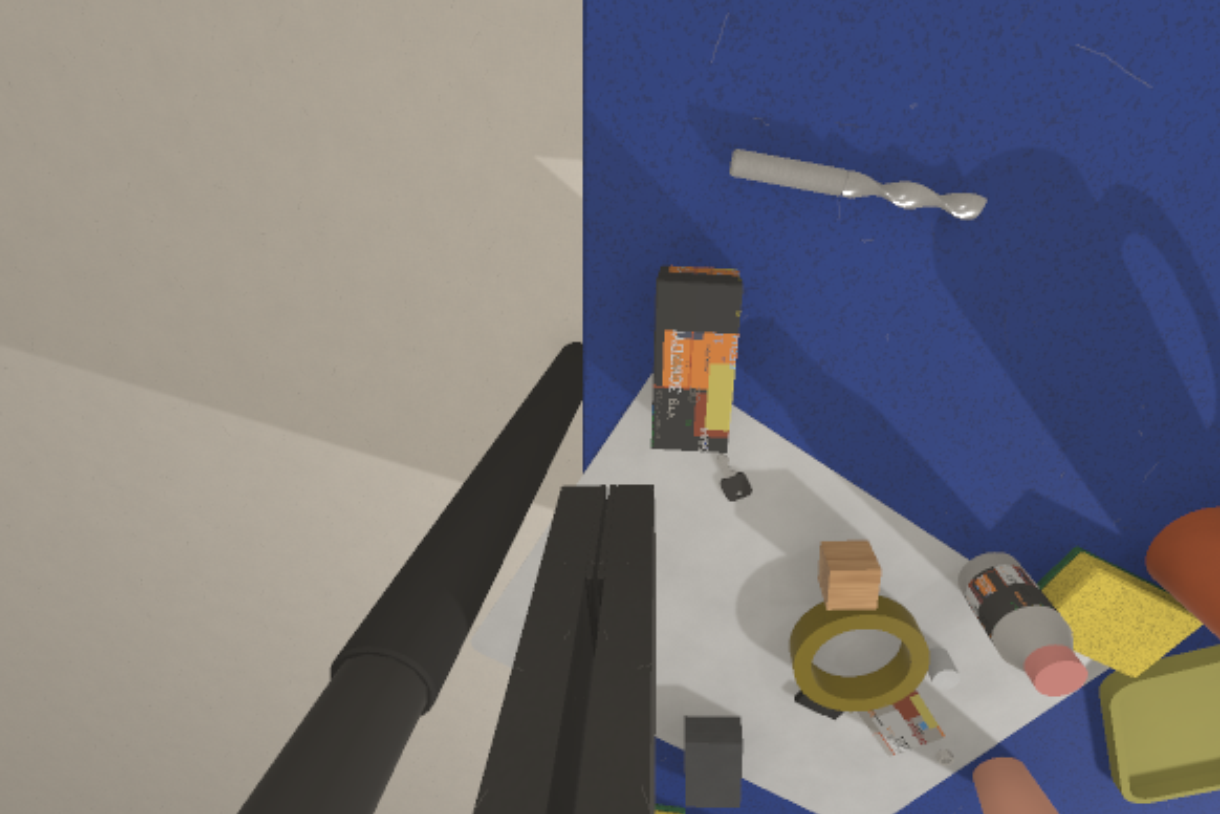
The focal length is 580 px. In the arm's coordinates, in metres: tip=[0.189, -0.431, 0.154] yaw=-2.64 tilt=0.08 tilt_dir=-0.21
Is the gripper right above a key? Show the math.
Key: at (732, 481)
Spot straight below the gripper: (667, 291)
Error right in the image ~ 0.042 m
Error up in the image ~ -0.138 m
Image right, in the arm's axes = (cos(yaw), sin(yaw)) = (cos(-2.64), sin(-2.64)) = (-0.877, -0.481)
Image up, in the arm's axes = (-sin(yaw), cos(yaw)) = (0.481, -0.877)
Move = error right * image right + error up * image up = 0.042 * (-0.877, -0.481) + (-0.138) * (0.481, -0.877) = (-0.103, 0.101) m
Goal = tip + move = (0.189, -0.431) + (-0.103, 0.101) = (0.086, -0.330) m
Length of the move = sqrt((-0.103)**2 + 0.101**2) = 0.144 m
Lined up (within 0.02 m)? 0.144 >= 0.02, so no
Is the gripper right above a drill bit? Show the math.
Drill bit: at (847, 183)
Spot straight below the gripper: (667, 291)
Error right in the image ~ 0.095 m
Error up in the image ~ 0.048 m
Image right, in the arm's axes = (cos(yaw), sin(yaw)) = (cos(-2.64), sin(-2.64)) = (-0.877, -0.481)
Image up, in the arm's axes = (-sin(yaw), cos(yaw)) = (0.481, -0.877)
Move = error right * image right + error up * image up = 0.095 * (-0.877, -0.481) + 0.048 * (0.481, -0.877) = (-0.060, -0.088) m
Goal = tip + move = (0.189, -0.431) + (-0.060, -0.088) = (0.129, -0.519) m
Length of the move = sqrt((-0.060)**2 + (-0.088)**2) = 0.107 m
Lined up (within 0.02 m)? 0.107 >= 0.02, so no
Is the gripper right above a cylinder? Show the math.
Cylinder: at (942, 670)
Spot straight below the gripper: (667, 291)
Error right in the image ~ 0.209 m
Error up in the image ~ -0.291 m
Image right, in the arm's axes = (cos(yaw), sin(yaw)) = (cos(-2.64), sin(-2.64)) = (-0.877, -0.481)
Image up, in the arm's axes = (-sin(yaw), cos(yaw)) = (0.481, -0.877)
Move = error right * image right + error up * image up = 0.209 * (-0.877, -0.481) + (-0.291) * (0.481, -0.877) = (-0.323, 0.155) m
Goal = tip + move = (0.189, -0.431) + (-0.323, 0.155) = (-0.134, -0.276) m
Length of the move = sqrt((-0.323)**2 + 0.155**2) = 0.358 m
Lined up (within 0.02 m)? 0.358 >= 0.02, so no
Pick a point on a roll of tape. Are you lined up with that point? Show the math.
Roll of tape: at (868, 684)
Spot straight below the gripper: (667, 291)
Error right in the image ~ 0.160 m
Error up in the image ~ -0.323 m
Image right, in the arm's axes = (cos(yaw), sin(yaw)) = (cos(-2.64), sin(-2.64)) = (-0.877, -0.481)
Image up, in the arm's axes = (-sin(yaw), cos(yaw)) = (0.481, -0.877)
Move = error right * image right + error up * image up = 0.160 * (-0.877, -0.481) + (-0.323) * (0.481, -0.877) = (-0.296, 0.206) m
Goal = tip + move = (0.189, -0.431) + (-0.296, 0.206) = (-0.107, -0.225) m
Length of the move = sqrt((-0.296)**2 + 0.206**2) = 0.361 m
Lined up (within 0.02 m)? 0.361 >= 0.02, so no
